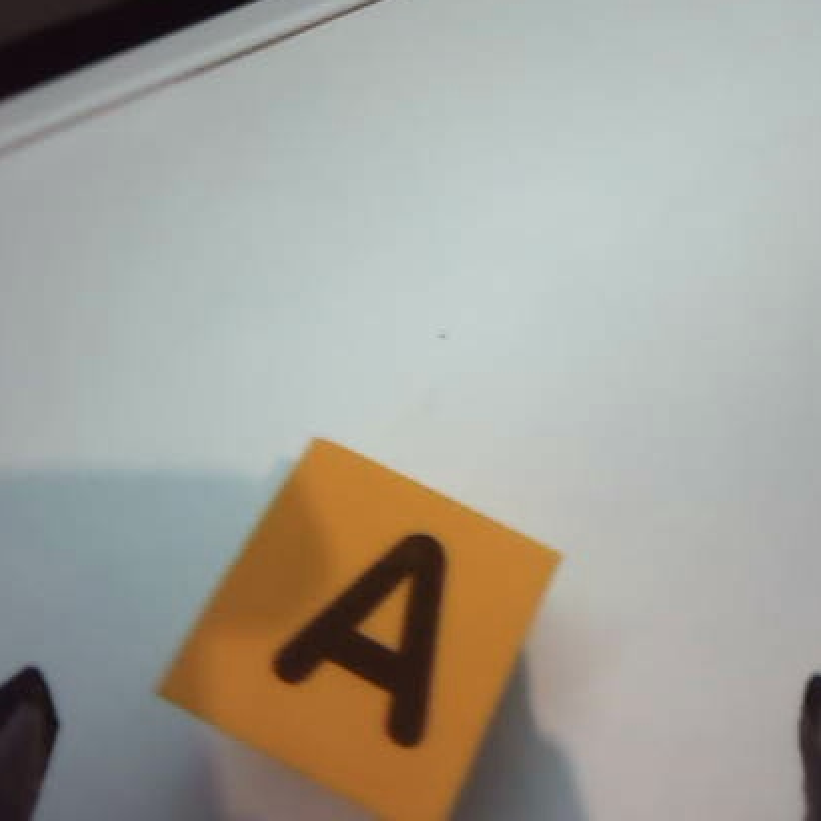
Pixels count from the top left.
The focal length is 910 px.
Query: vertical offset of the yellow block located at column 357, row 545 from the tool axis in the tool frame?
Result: 2.3 centimeters down
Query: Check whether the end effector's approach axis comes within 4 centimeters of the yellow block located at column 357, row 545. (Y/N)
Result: Y
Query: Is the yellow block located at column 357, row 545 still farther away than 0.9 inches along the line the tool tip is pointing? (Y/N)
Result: Y
